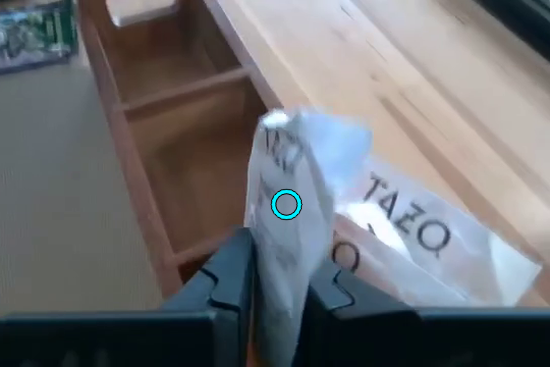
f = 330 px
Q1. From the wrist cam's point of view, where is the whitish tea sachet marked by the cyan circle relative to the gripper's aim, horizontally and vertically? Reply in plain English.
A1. That's 0.0 inches to the right and 1.0 inches up.

